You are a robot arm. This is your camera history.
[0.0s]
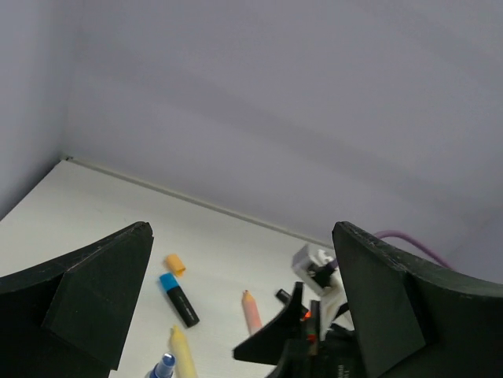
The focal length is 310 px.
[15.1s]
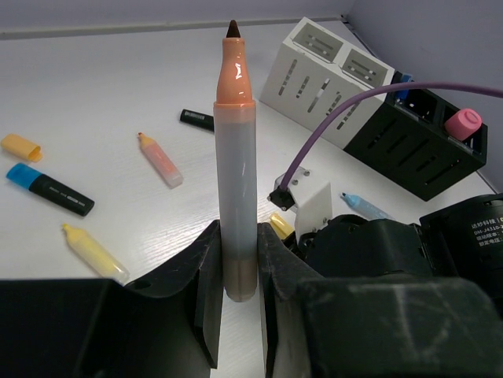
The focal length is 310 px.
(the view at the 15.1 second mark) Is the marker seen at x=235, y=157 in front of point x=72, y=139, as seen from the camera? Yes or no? Yes.
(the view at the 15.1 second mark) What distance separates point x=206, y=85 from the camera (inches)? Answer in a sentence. The camera is 22.3 in from point x=206, y=85.
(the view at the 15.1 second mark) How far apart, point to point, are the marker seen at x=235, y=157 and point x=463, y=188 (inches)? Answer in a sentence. That's roughly 27.5 in.
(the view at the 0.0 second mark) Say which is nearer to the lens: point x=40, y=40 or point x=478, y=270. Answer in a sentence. Point x=40, y=40 sits closer.
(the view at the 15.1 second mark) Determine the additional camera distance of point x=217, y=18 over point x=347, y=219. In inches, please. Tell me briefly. By about 17.5 in.
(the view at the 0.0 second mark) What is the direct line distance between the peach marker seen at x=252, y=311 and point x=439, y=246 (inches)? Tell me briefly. roughly 29.0 in
